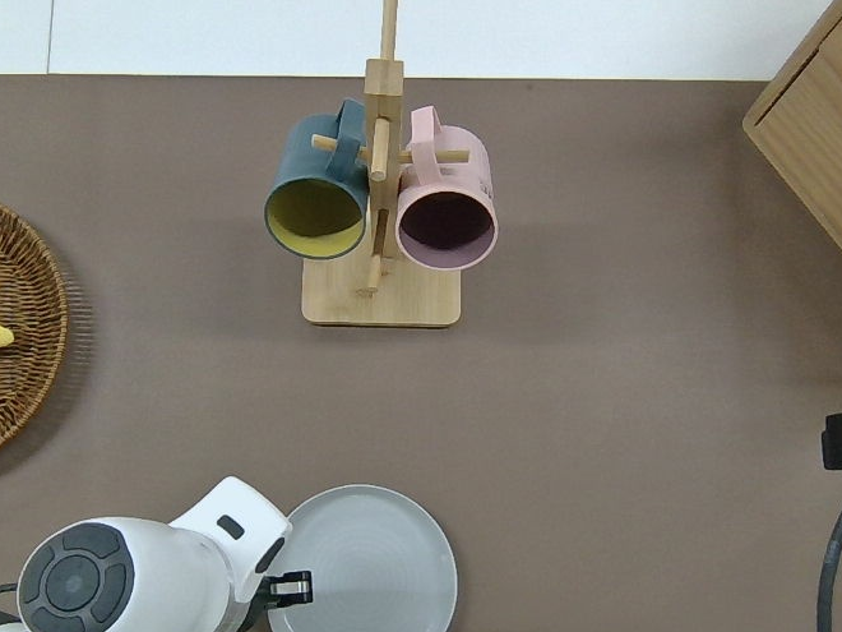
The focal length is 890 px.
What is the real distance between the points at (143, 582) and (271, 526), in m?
0.147
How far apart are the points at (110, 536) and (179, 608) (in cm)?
6.5
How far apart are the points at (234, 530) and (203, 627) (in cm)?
7.5
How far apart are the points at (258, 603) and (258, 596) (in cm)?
0.5
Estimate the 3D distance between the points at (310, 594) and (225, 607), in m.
0.142
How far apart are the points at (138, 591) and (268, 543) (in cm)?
14.6
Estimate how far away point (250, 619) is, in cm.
69.6
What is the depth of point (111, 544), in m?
0.510
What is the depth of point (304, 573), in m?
0.752
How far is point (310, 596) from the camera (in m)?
0.749
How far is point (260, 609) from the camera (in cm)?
70.6
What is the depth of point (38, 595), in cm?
50.0
